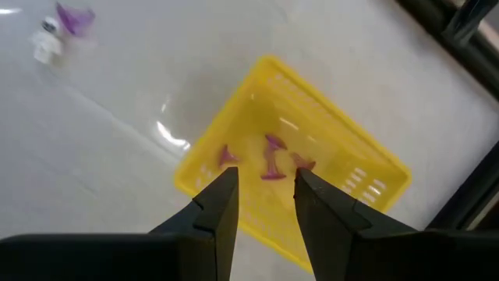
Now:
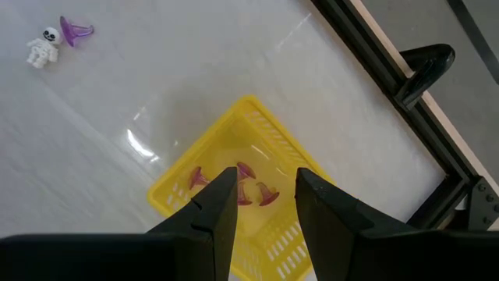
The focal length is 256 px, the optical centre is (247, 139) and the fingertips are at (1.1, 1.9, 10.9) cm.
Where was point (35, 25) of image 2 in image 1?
[33, 18]
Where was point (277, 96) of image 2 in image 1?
[300, 55]
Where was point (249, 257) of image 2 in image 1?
[291, 231]
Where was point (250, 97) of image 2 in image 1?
[269, 57]
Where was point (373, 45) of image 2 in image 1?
out of view
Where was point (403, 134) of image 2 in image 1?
[456, 78]
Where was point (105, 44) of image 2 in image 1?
[109, 28]
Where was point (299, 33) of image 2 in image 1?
out of view
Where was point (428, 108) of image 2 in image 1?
[486, 40]
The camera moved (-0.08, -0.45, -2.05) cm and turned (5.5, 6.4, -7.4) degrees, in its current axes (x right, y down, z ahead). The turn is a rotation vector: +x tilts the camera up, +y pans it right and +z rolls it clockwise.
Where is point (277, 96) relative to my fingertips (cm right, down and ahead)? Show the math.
Match in image 1: (300, 55)
Lens distortion: small
Corrected for the turn = (300, 55) rotated by (-5.5, -6.4, 7.4) degrees = (278, 88)
Shift in y = 88 - 96 = -8 px, too small to triangulate
Depth ≈ 25.9 cm
Right of the camera = (x - centre x) * depth / focal length = (277 - 247) * 25.9 / 256 = 3.0 cm
Down from the camera = (y - centre y) * depth / focal length = (96 - 139) * 25.9 / 256 = -4.4 cm
Offset = (right, down, depth) - fingertips = (3.0, -4.4, 25.9) - (1.1, 1.9, 10.9) = (1.9, -6.3, 15.0) cm
Would the fingertips close on that exact spot? no
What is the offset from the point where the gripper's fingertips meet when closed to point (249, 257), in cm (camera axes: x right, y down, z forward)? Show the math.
Match in image 1: (291, 231)
Lens distortion: small
Corrected for the turn = (291, 231) rotated by (-5.5, -6.4, 7.4) degrees = (249, 262)
Shift in y = 262 - 257 = 5 px, too small to triangulate
Depth ≈ 25.0 cm
Right of the camera = (x - centre x) * depth / focal length = (249 - 247) * 25.0 / 256 = 0.2 cm
Down from the camera = (y - centre y) * depth / focal length = (257 - 139) * 25.0 / 256 = 11.5 cm
Offset = (right, down, depth) - fingertips = (0.2, 11.5, 25.0) - (1.1, 1.9, 10.9) = (-0.9, 9.6, 14.1) cm
Would the fingertips close on that exact spot? no
